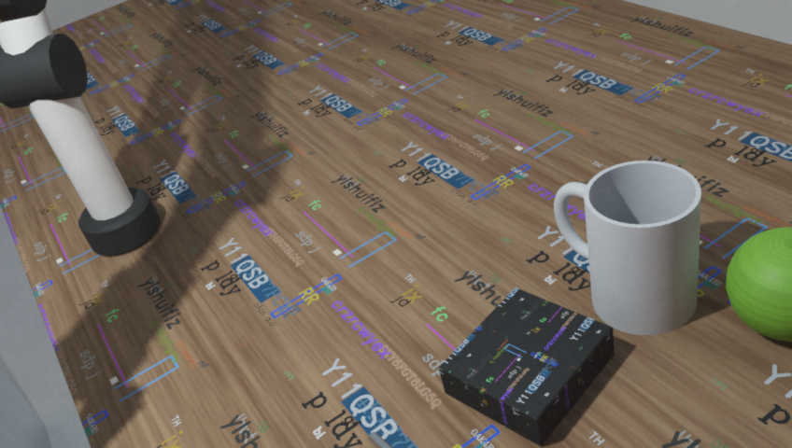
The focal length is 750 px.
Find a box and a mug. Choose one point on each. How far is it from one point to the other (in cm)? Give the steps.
Box: pixel (528, 364), depth ≈ 47.5 cm
Mug: pixel (640, 257), depth ≈ 46.8 cm
Gap in the image plane ≈ 9.6 cm
Depth gap = 47.5 − 46.8 = 0.7 cm
Straight-line distance = √(gap in the image plane² + depth gap²) = √(9.6² + 0.7²) = 9.6 cm
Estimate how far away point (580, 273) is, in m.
0.568
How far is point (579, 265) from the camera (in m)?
0.576
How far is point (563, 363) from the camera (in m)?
0.470
